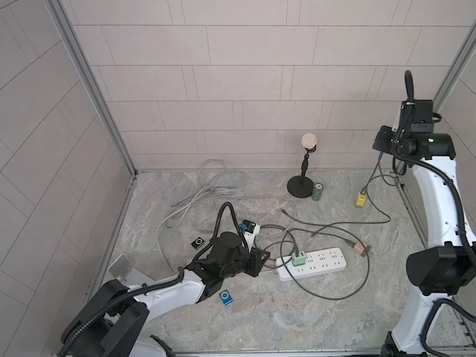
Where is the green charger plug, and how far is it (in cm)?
(299, 260), 88.0 cm
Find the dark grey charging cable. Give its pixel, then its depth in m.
(326, 228), 1.022 m
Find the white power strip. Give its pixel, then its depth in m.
(328, 261), 0.918 m
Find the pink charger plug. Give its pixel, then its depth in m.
(362, 249), 0.946 m
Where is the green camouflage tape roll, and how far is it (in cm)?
(318, 188), 106.6 cm
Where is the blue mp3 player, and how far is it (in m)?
(226, 297), 0.854 m
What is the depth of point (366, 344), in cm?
78.7
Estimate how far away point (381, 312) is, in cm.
84.2
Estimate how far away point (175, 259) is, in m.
0.946
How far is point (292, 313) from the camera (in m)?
0.839
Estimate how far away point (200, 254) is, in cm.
69.3
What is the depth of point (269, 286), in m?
0.892
